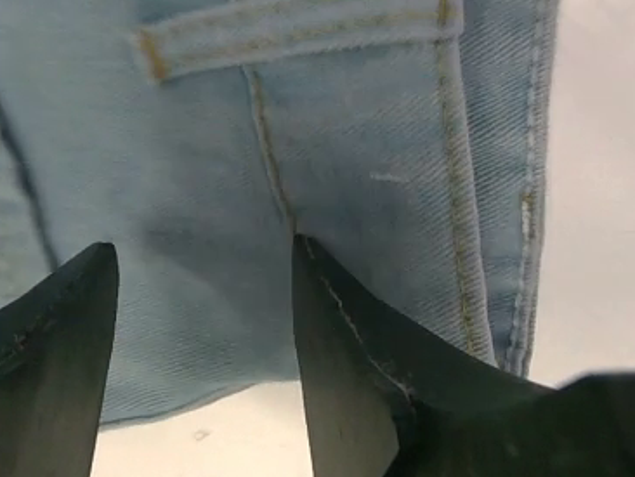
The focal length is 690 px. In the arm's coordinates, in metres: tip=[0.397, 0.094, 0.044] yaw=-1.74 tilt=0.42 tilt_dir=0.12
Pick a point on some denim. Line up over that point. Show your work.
Denim: at (191, 6)
Where the gripper would land: (212, 219)
Error right in the image ≈ -0.003 m
Error up in the image ≈ 0.050 m
Image right, in the arm's axes = (cos(yaw), sin(yaw)) = (cos(-1.74), sin(-1.74)) = (-0.168, -0.986)
Image up, in the arm's axes = (-sin(yaw), cos(yaw)) = (0.986, -0.168)
Move = error right × image right + error up × image up = -0.003 × (-0.168, -0.986) + 0.050 × (0.986, -0.168) = (0.050, -0.005) m
Target = tip + move = (0.397, 0.094) + (0.050, -0.005) = (0.447, 0.089) m
Distance to move = √(0.050² + (-0.005)²) = 0.050 m
Already lined up (within 0.02 m)? 0.050 ≥ 0.02, so no
